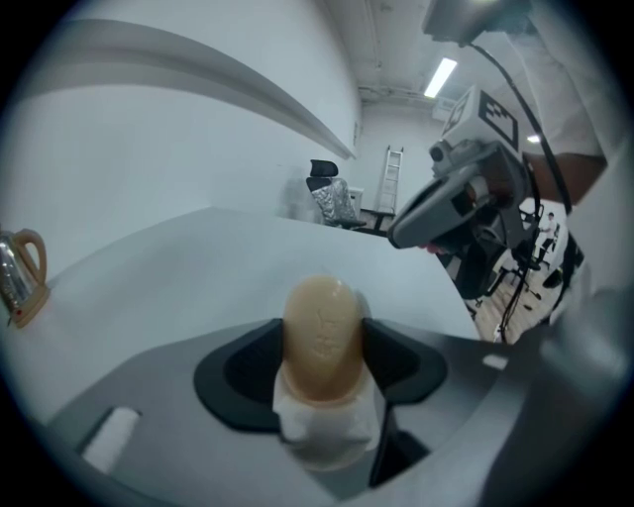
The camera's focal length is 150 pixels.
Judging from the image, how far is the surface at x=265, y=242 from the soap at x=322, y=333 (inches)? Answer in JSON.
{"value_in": 12.6}

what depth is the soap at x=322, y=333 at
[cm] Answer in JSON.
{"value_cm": 8.1}

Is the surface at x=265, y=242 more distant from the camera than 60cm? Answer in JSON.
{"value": false}

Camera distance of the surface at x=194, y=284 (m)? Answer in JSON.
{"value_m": 0.204}

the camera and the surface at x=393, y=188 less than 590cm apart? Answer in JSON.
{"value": true}

